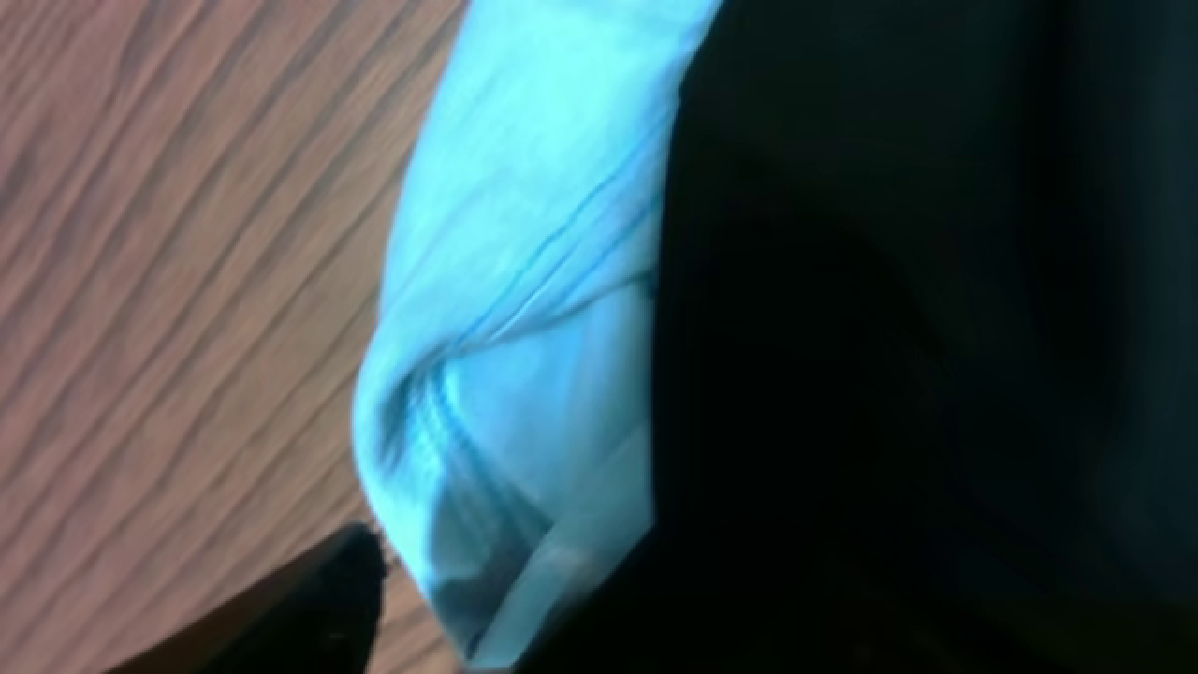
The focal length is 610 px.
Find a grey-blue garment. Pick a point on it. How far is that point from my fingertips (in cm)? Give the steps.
Where the fingertips would meet: pixel (592, 557), depth ≈ 9.5 cm
Grey-blue garment: pixel (500, 405), depth ≈ 11.1 cm
Forward = object depth - fingertip depth = 11.1 - 9.5 = 1.6 cm
Right of the fingertips ≈ -1.7 cm
Down from the fingertips ≈ -2.2 cm
Straight-line distance = √(forward² + right² + down²) = √(1.6² + (-1.7)² + (-2.2)²) = 3.2 cm
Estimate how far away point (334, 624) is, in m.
0.08
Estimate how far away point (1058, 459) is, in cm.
9.5
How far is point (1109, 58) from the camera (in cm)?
8.9
